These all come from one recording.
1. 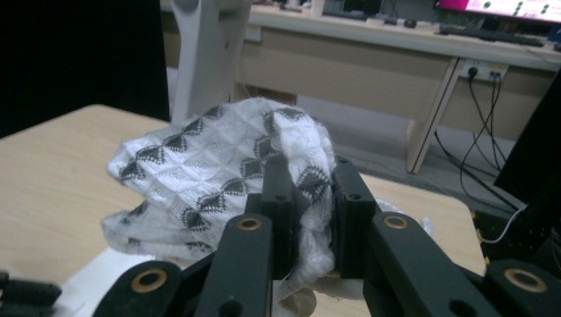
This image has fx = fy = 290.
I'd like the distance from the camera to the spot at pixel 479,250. Estimated at 392 millimetres.
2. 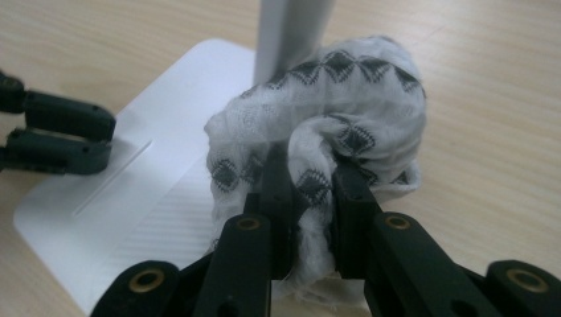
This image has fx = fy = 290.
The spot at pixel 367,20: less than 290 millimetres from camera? Yes.
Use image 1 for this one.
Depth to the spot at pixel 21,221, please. I'd say 367 millimetres.
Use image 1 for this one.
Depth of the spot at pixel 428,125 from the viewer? Maybe 1503 millimetres.
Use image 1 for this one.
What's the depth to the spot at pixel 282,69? 1629 millimetres, roughly.
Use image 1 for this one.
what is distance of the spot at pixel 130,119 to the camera 619 millimetres, roughly.
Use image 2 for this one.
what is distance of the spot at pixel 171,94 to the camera Looks like 189 millimetres.
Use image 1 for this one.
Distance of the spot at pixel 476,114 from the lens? That's 1375 millimetres.
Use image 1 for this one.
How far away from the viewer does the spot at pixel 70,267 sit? Close to 320 millimetres.
